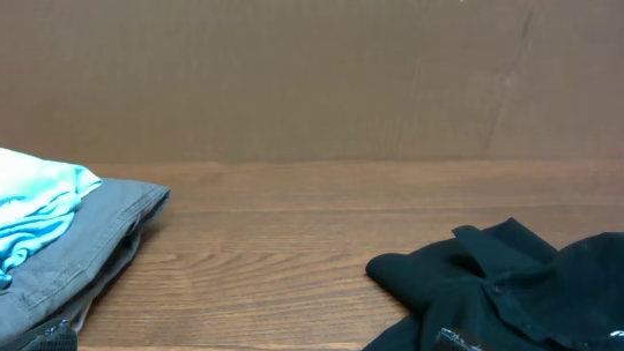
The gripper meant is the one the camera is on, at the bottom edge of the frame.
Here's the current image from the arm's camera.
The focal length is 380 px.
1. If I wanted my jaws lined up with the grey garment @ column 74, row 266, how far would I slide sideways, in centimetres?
It comes to 14.5 cm left.
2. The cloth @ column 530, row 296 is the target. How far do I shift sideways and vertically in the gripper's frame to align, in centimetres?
Move 23.5 cm right and 13.5 cm down.
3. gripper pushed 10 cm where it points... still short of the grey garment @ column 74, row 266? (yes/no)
yes
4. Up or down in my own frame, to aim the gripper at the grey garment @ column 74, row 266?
It's down in the gripper's frame.
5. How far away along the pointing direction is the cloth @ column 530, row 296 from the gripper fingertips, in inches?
About 7.2 in.
